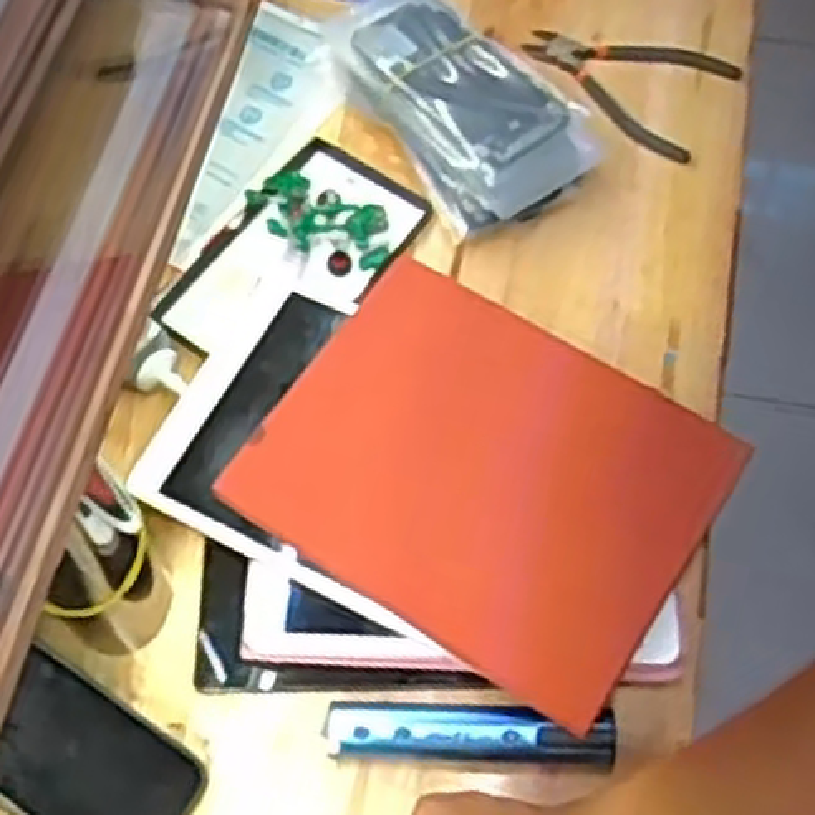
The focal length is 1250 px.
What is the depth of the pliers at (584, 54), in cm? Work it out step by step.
Edges: (521, 47), (691, 156)
True span across the line of sight ≈ 14.9 cm
Span in pixels = √((691 - 521)² + (156 - 47)²) = 202 px
Distance from the camera = focal length × true span / span in pixels = 1250 × 14.9 / 202 = 92.2 cm
